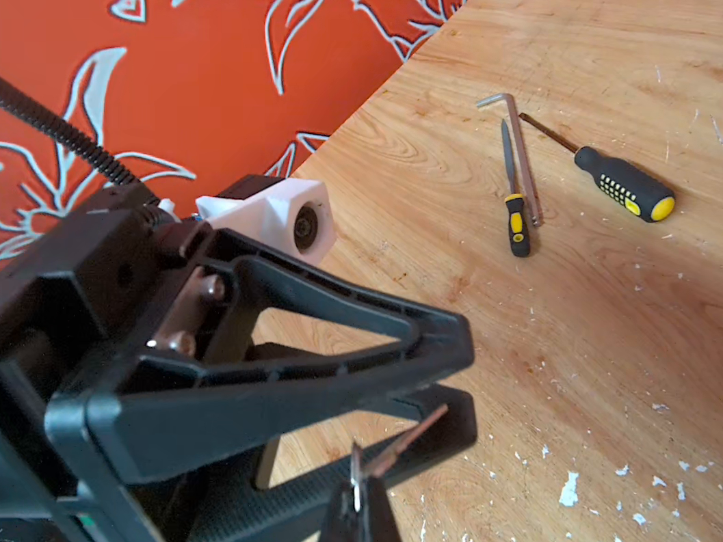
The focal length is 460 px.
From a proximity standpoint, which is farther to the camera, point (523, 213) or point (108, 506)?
point (523, 213)

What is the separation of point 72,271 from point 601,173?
15.24 inches

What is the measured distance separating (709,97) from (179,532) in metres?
0.483

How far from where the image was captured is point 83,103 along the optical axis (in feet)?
1.698

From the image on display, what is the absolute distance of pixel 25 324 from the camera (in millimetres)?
95

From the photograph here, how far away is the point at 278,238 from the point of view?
0.627 ft

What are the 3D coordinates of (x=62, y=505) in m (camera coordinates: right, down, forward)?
(-0.064, 0.047, 0.101)

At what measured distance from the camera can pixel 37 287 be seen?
0.325 ft

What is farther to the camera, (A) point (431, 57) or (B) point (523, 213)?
(A) point (431, 57)

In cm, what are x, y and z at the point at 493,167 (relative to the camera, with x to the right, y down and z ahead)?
(13.5, -10.1, 46.5)

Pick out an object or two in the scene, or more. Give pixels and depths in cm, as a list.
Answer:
- hex key (523,164): 44.2 cm

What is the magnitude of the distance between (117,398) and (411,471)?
74 millimetres

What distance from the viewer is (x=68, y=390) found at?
3.69 inches

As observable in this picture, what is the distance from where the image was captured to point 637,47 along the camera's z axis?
17.99 inches

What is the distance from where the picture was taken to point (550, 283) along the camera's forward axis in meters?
0.372

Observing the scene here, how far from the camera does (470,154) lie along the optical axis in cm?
49.0

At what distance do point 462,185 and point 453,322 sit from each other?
14.86 inches

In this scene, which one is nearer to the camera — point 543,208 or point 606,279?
point 606,279
